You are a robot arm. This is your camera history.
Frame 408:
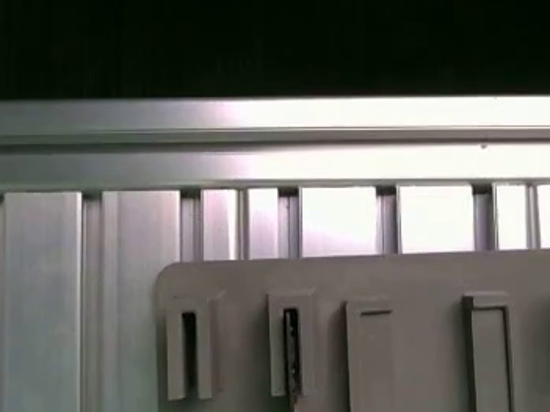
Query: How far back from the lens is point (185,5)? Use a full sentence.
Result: From the viewpoint of this photo, point (185,5) is 43.6 in away.
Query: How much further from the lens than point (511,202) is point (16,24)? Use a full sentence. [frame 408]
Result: Along the optical axis, point (16,24) lies beyond point (511,202) by 33.6 in.
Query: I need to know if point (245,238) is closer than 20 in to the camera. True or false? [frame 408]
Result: True.
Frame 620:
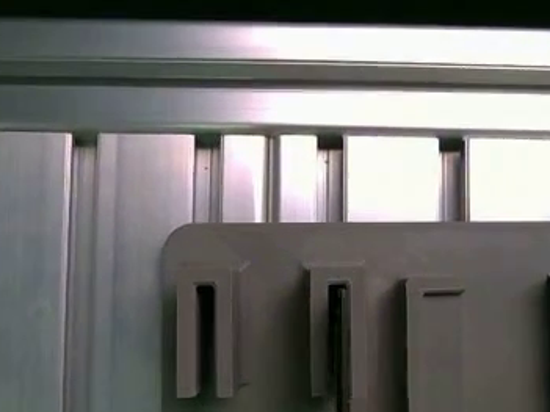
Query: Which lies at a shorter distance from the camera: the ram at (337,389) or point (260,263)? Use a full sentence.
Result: Depth-wise, of the ram at (337,389) and point (260,263), the nearer is the ram at (337,389).
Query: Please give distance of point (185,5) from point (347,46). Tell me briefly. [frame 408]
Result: From point (185,5) to point (347,46) it is 11.3 in.
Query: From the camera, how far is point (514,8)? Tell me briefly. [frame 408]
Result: From the lens, point (514,8) is about 43.4 in away.
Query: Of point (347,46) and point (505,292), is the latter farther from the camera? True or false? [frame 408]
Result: False.
